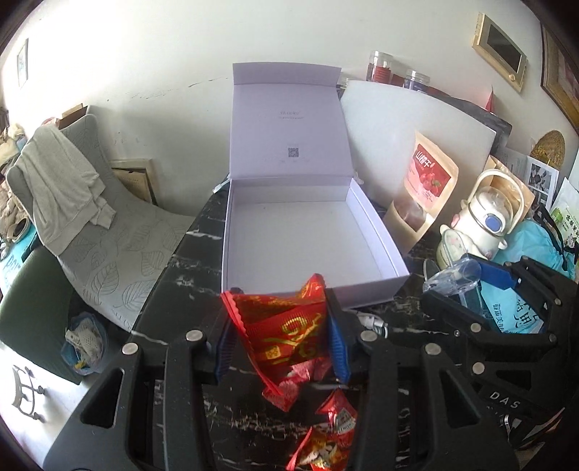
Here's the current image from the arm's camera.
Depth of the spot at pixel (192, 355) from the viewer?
0.066 m
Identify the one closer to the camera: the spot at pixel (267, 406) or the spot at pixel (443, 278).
the spot at pixel (443, 278)
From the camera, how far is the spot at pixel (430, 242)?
0.359 m
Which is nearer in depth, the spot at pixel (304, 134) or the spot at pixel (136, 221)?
the spot at pixel (304, 134)
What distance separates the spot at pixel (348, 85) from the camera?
0.389 m
